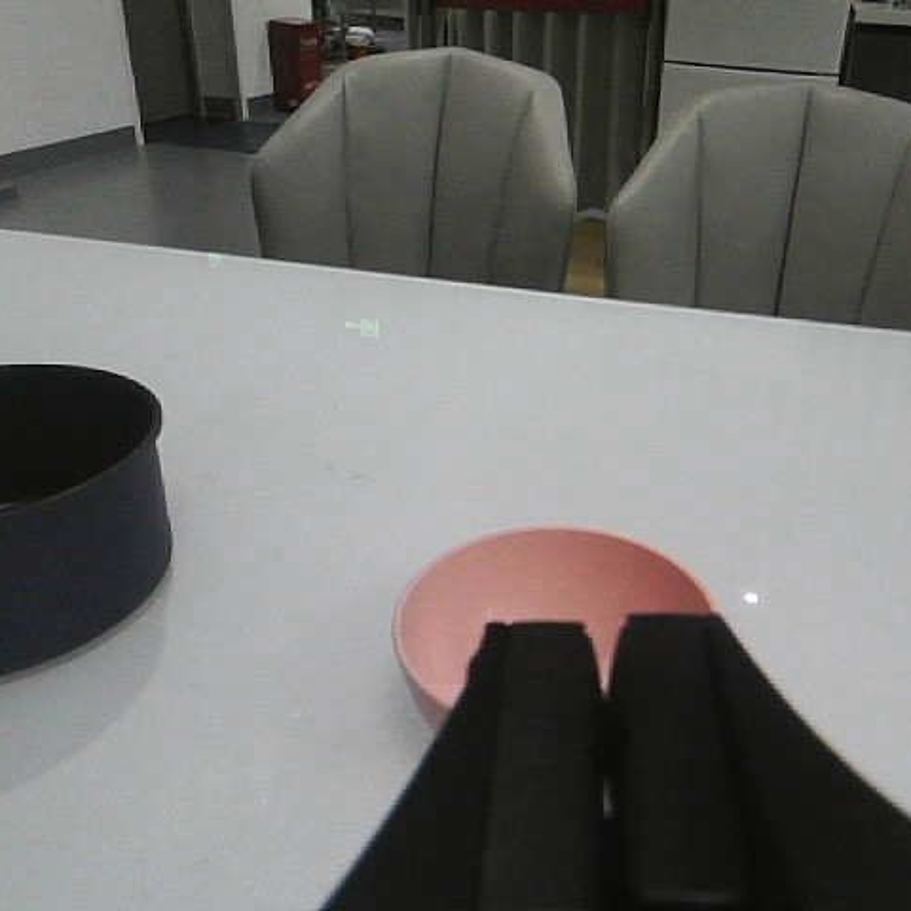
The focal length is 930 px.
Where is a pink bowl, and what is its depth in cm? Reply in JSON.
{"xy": [585, 577], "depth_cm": 44.1}
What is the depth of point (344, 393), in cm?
70.9
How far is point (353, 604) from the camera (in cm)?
48.4
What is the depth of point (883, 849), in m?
0.071
